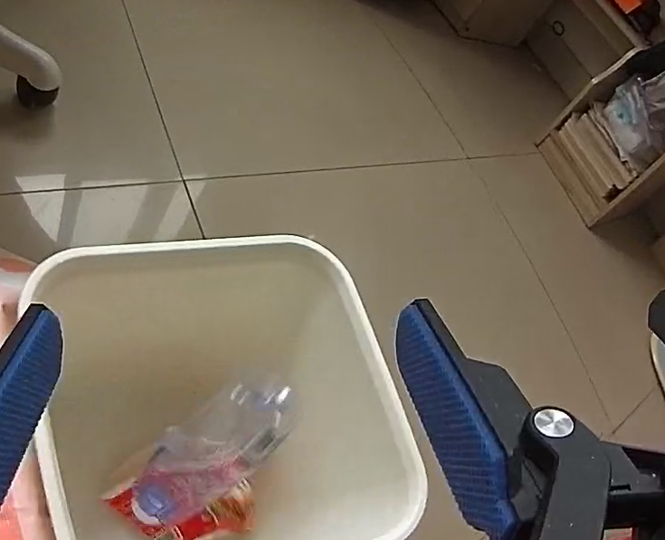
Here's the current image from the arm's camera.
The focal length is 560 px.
If I'm looking through this camera, how far away is point (329, 141)?
A: 88.9 centimeters B: 56.0 centimeters
A
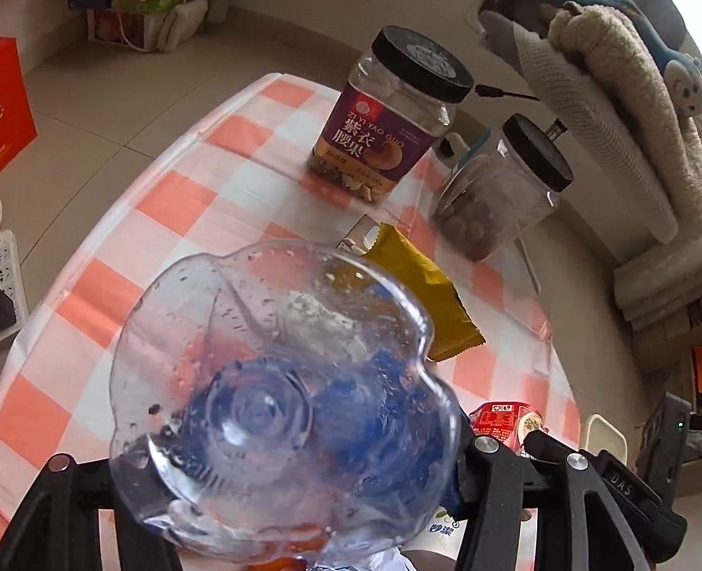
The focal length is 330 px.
If I'm looking through this camera, how far away is point (149, 430)?
A: 6.2 centimeters B: 3.6 centimeters
A
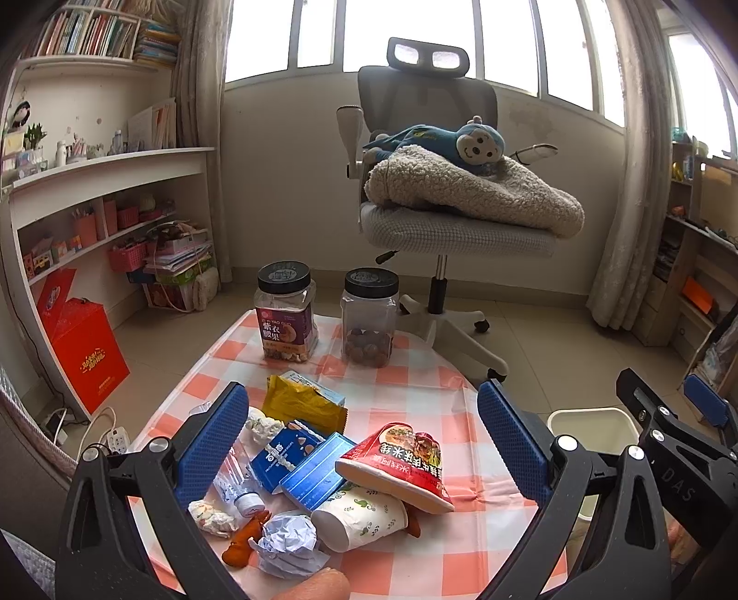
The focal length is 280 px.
If I'm looking through this camera, how far away is point (559, 195)?
A: 12.9 centimeters B: 52.6 centimeters C: 26.1 centimeters D: 106.2 centimeters
B
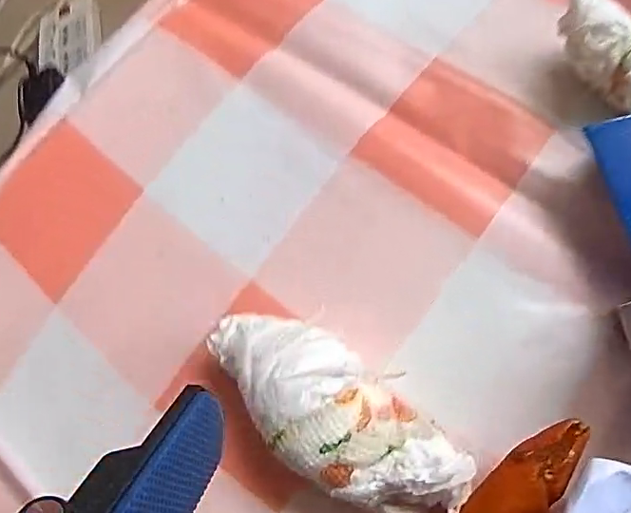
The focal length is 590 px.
If I'm looking through this camera, how far away is point (354, 342)?
A: 27.5 centimeters B: 19.0 centimeters
B
